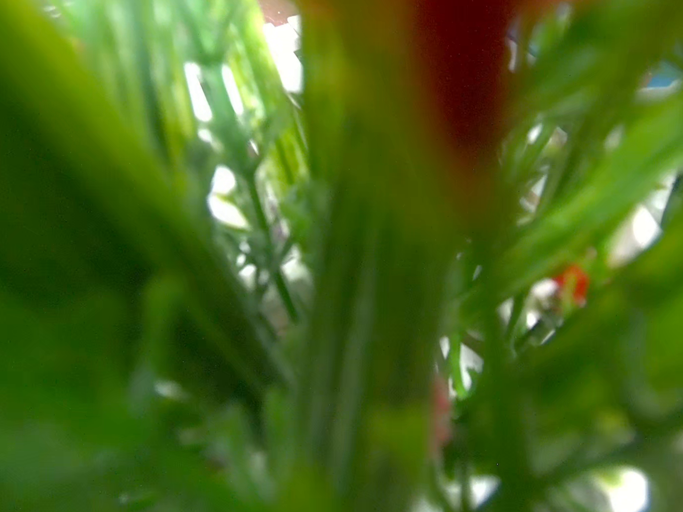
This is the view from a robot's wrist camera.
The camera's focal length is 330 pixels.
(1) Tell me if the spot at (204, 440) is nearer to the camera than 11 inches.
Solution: Yes.
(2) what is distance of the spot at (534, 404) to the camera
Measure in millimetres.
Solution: That's 59 millimetres.
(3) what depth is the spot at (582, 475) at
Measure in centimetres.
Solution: It's roughly 6.9 centimetres from the lens.
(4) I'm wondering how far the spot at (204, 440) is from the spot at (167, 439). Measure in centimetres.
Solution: Around 1.1 centimetres.
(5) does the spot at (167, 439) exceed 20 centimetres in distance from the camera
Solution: No.
